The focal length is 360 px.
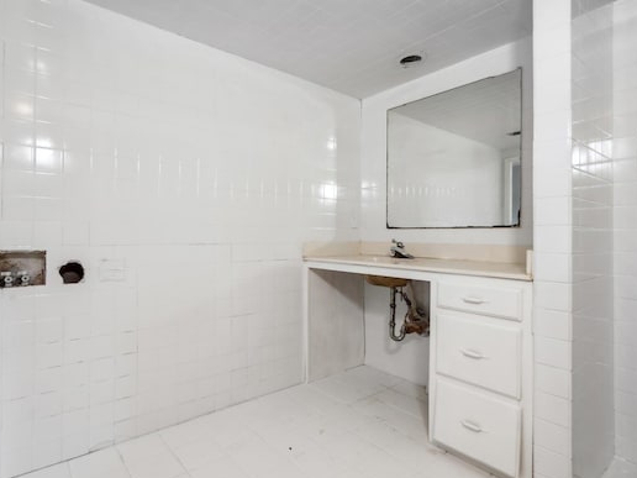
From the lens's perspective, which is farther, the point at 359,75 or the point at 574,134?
the point at 359,75

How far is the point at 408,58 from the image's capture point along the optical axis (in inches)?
90.0

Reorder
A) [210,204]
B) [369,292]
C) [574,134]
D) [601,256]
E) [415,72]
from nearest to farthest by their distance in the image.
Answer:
[574,134], [601,256], [210,204], [415,72], [369,292]

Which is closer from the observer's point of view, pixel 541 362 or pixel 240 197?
pixel 541 362

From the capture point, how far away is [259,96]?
2.27 meters

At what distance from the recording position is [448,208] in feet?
8.12

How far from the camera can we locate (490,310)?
5.29ft

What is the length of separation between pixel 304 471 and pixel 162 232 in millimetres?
1327

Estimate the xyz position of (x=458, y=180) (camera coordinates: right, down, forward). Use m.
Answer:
(0.91, -0.38, 2.43)

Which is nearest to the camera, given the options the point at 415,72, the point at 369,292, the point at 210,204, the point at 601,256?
the point at 601,256

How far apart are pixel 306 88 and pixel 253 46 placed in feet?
1.92

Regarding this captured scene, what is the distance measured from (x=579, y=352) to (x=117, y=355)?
2.01 m

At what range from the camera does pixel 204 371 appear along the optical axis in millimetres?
2013

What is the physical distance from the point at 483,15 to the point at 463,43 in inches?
10.4

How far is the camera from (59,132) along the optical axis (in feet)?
5.02

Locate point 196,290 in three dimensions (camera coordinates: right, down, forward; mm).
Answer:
(-693, 294, 1984)

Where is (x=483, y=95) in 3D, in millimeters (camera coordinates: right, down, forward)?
(1007, -885, 2303)

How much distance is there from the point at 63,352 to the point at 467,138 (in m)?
2.56

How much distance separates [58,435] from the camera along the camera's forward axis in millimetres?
1531

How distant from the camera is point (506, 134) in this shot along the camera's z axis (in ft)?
7.27

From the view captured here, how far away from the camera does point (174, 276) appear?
74.6 inches

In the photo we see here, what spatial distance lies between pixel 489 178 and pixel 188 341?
6.63ft

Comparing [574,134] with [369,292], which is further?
[369,292]
